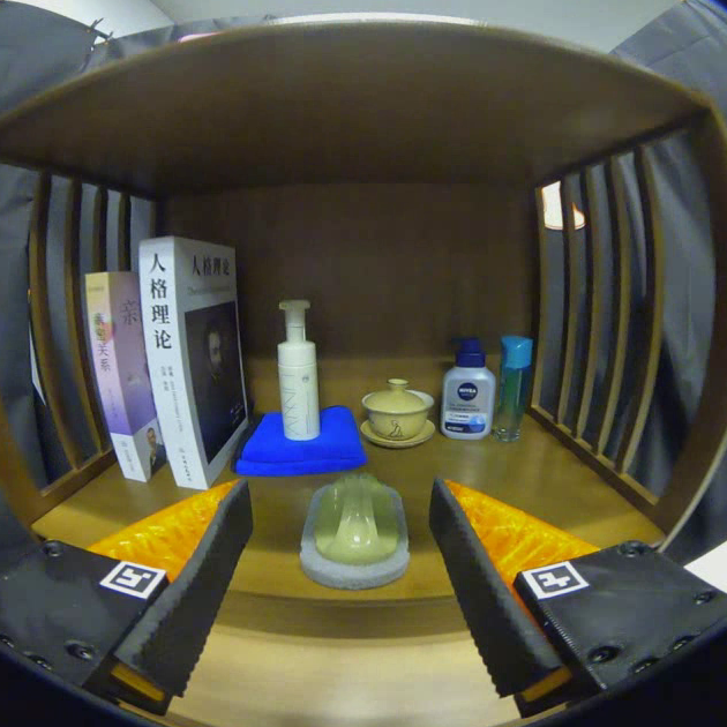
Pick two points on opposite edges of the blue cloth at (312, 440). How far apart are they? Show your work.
Actual span ≈ 12.3 cm
Edges: (244, 447), (359, 436)
Span in the image = sqrt((359 - 244)^2 + (447 - 436)^2) = 116 px
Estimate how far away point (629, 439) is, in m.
0.260
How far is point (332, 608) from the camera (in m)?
0.177
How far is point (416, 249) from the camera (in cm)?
47.7
